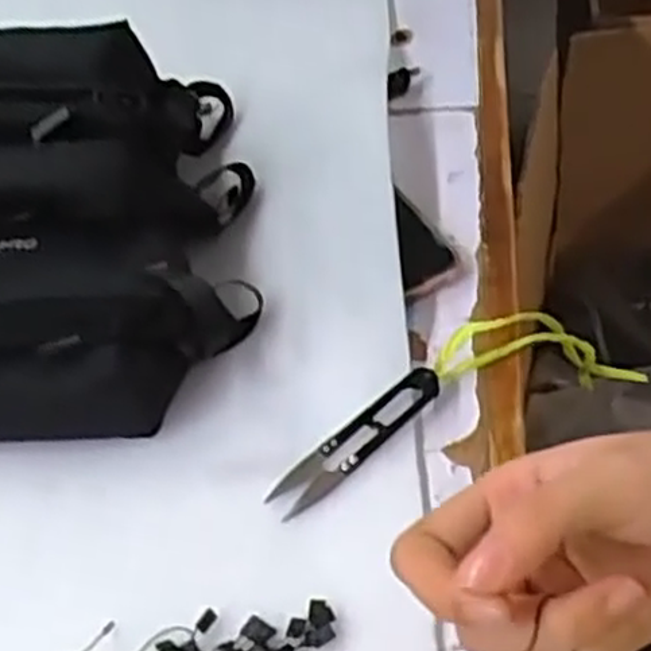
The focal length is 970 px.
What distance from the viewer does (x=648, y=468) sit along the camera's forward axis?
0.264m

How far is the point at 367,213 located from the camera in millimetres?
551

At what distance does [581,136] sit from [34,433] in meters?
0.692

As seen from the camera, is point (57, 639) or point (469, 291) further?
point (469, 291)

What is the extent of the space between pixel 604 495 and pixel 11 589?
0.309 metres

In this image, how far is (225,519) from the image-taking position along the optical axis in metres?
0.467

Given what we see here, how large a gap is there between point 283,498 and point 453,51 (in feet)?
1.172

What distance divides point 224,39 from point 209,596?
51.2cm

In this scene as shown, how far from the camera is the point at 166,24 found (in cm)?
82.4

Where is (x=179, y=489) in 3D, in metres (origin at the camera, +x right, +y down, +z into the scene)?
(-0.070, 0.081, 0.484)

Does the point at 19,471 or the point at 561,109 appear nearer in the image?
the point at 19,471

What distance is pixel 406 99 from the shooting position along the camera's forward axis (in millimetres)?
651

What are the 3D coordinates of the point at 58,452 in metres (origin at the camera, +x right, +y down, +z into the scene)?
(-0.131, 0.065, 0.508)

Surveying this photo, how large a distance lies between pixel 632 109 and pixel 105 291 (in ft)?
2.231

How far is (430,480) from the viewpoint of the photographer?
1.521ft

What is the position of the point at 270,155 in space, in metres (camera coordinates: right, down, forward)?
(-0.030, -0.099, 0.602)

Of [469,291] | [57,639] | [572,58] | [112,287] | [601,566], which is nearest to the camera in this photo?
[601,566]

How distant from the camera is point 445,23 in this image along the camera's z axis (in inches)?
27.54

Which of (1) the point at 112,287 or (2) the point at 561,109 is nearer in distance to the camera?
(1) the point at 112,287

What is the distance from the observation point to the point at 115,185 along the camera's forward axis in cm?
52.2

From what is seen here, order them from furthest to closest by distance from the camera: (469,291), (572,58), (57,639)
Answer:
(572,58) → (469,291) → (57,639)

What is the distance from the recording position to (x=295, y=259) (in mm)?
555

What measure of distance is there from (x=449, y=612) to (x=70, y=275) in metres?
0.312
